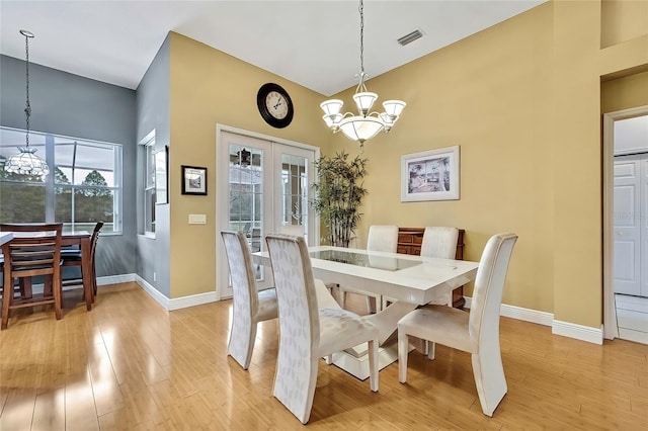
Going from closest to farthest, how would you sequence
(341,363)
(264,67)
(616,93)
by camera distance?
(341,363) → (616,93) → (264,67)

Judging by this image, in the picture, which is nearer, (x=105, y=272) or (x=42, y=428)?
(x=42, y=428)

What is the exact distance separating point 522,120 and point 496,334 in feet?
8.09

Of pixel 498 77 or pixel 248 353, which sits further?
pixel 498 77

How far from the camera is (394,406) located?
1706 millimetres

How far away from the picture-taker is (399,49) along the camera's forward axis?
3.75 meters

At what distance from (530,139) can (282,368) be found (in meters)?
3.29

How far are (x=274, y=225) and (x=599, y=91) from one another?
13.0 feet

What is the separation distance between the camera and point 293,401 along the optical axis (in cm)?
162

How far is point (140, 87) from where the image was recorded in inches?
182

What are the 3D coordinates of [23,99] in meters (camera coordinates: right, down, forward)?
(-4.14, -1.60, 3.95)

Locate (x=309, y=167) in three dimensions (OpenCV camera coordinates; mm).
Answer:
(-258, -844, 5023)

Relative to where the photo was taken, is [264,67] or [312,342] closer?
[312,342]

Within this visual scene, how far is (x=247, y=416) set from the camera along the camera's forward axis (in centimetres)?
162

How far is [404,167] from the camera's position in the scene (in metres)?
4.09

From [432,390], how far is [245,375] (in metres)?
1.28

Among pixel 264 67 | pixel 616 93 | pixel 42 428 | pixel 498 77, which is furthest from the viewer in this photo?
pixel 264 67

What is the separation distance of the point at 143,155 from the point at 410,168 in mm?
4285

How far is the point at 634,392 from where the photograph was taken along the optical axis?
6.01 feet

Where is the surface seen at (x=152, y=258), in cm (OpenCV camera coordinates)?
(-243, 61, 405)

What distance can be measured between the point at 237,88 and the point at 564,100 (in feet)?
12.4

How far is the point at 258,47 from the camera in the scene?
373cm

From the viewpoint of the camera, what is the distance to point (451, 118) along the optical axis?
144 inches
